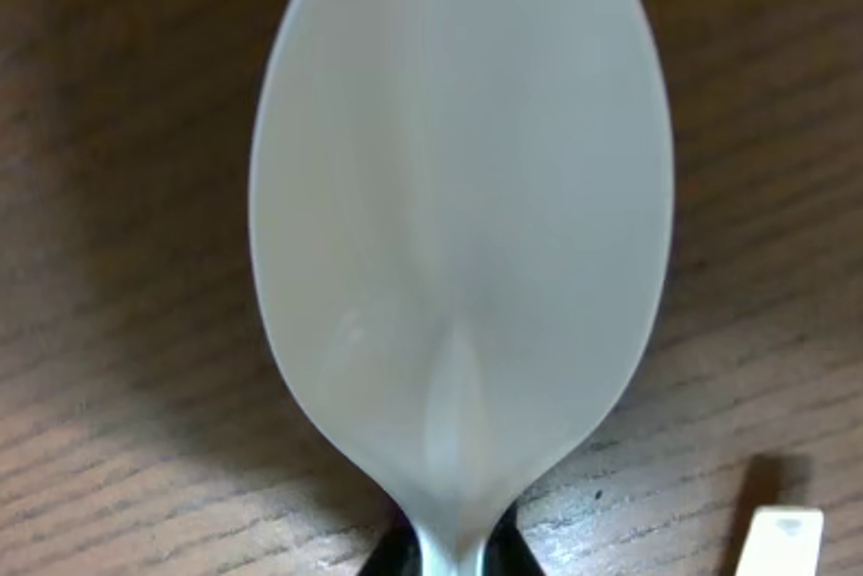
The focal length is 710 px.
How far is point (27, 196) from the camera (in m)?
0.074
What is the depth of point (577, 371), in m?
0.081
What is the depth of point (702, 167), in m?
0.071
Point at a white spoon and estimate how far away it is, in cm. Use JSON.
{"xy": [461, 182], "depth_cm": 7.1}
